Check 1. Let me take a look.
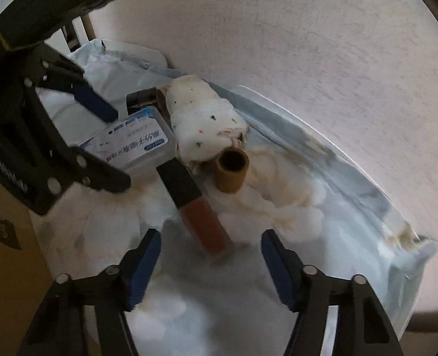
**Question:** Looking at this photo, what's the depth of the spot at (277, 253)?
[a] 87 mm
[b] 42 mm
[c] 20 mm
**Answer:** [a]

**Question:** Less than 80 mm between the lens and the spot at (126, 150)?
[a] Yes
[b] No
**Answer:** [b]

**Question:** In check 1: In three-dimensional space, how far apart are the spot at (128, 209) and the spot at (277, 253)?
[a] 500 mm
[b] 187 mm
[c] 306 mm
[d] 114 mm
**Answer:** [d]

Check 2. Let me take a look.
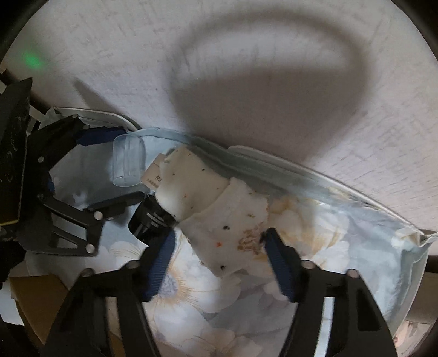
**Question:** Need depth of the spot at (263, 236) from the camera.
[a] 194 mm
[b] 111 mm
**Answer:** [b]

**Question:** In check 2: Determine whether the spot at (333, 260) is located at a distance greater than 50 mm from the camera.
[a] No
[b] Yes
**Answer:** [b]

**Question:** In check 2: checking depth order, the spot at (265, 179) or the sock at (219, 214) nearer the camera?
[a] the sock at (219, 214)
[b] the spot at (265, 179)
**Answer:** [a]

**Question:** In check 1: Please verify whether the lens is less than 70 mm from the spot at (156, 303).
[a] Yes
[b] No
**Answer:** [b]

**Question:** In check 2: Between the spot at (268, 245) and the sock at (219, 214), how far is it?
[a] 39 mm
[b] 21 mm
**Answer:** [a]

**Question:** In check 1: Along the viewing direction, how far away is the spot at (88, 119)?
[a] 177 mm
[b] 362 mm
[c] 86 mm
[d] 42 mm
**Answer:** [a]

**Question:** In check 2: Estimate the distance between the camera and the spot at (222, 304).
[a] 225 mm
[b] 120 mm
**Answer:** [b]

